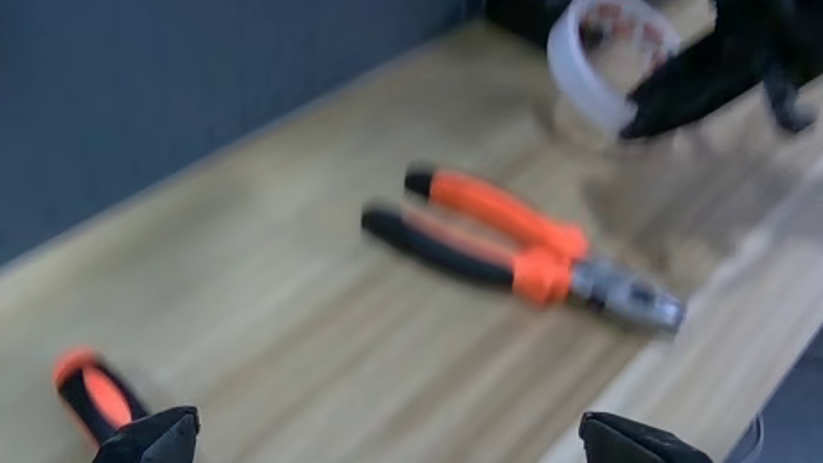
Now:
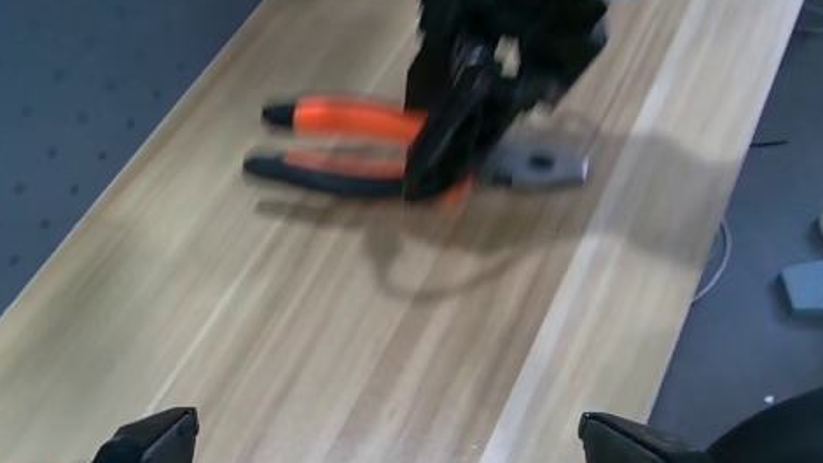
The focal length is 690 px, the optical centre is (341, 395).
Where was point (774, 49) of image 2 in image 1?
out of view
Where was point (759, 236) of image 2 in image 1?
[792, 443]
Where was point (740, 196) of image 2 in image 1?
[782, 400]
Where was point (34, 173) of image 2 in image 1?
[185, 97]
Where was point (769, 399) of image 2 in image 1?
out of view
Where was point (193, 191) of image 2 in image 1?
[316, 170]
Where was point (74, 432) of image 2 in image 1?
[134, 333]
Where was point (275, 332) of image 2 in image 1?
[355, 310]
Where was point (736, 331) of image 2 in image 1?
out of view
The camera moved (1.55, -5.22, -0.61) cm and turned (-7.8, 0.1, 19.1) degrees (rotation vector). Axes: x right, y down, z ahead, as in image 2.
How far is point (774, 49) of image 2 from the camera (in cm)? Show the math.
Same point in image 1: out of view, so can't triangulate
Estimated depth ≈ 35.7 cm
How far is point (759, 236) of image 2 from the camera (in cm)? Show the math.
Same point in image 1: (792, 443)
Lens distortion: small
Without the rotation = (792, 443) rotated by (7.8, -0.1, -19.1) degrees = (772, 198)
Parallax in y = 198 - 236 = -38 px
Pixels from centre = 198 - 395 = -197 px
Depth = (focal length × move down - pixels from centre × move ahead) / parallax = (690 × (-5.22) - (-197) × (-0.61)) / (-38) = (-3601.8 - 120.17) / (-38) = -3721.97 / (-38) = 97.9 cm
